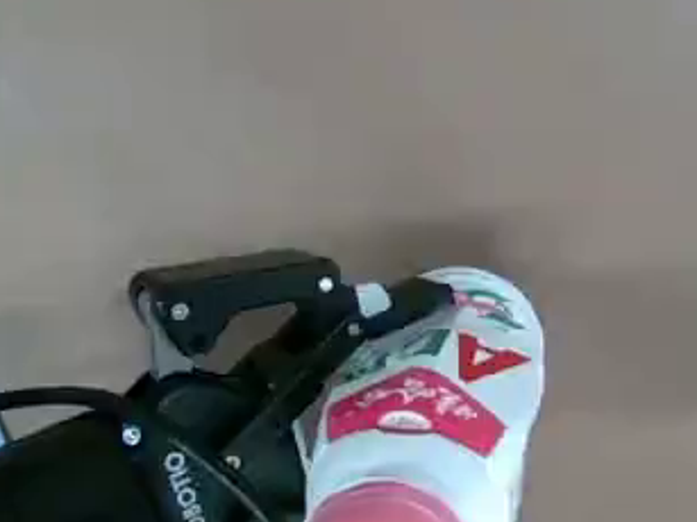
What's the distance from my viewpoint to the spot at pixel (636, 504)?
Relative to the camera, the spot at pixel (636, 504) sits at a depth of 360 mm.
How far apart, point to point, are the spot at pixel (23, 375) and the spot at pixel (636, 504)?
The estimated distance from the spot at pixel (636, 504) to the spot at pixel (23, 375) is 278 mm.
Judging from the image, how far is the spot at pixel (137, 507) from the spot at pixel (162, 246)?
Measured in 3D, the distance from the spot at pixel (137, 507) to the spot at pixel (162, 246) is 167 mm.
